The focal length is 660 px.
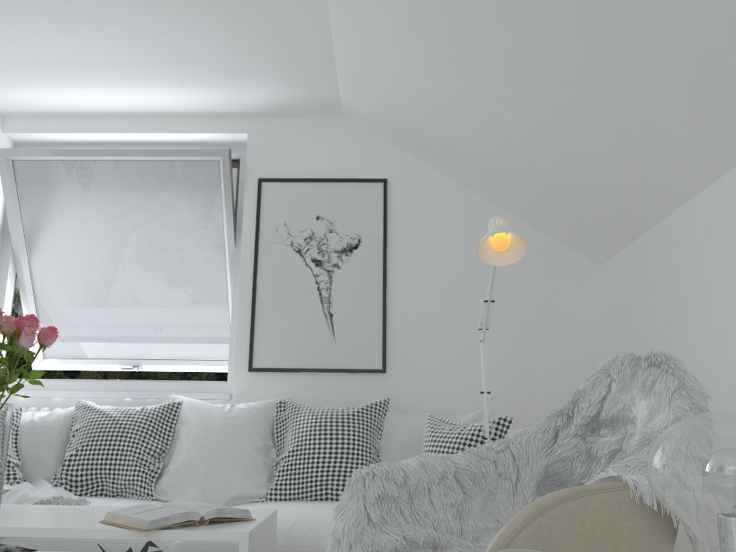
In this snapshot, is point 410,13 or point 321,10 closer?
point 410,13

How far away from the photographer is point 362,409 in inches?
118

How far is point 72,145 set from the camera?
394 cm

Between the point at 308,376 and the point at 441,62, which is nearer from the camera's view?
the point at 441,62

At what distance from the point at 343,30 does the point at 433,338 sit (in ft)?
5.22

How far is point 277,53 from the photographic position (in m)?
3.15

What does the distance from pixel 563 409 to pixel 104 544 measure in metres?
1.63

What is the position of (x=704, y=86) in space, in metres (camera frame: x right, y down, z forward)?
(0.99, -0.56, 1.96)

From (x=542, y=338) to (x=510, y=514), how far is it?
1.89 m

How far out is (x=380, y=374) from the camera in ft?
11.4

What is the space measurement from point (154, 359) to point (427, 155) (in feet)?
6.70

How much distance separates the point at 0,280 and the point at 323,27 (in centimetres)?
236

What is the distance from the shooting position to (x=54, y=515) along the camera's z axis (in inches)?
73.3

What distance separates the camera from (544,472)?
5.70 ft

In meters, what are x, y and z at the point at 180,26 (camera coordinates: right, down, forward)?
(-0.83, -1.11, 2.94)

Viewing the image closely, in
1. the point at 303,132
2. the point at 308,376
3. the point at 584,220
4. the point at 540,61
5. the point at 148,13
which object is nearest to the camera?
the point at 540,61

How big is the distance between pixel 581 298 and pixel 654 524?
2.38 m

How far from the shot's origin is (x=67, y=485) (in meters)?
2.84

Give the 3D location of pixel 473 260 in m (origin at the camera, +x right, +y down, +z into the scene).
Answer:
(0.57, -0.08, 3.59)

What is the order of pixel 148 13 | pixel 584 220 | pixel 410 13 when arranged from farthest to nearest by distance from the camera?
1. pixel 584 220
2. pixel 148 13
3. pixel 410 13

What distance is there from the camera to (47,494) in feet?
8.27

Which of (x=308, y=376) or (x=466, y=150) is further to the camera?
(x=308, y=376)

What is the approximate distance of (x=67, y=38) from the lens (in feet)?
10.00
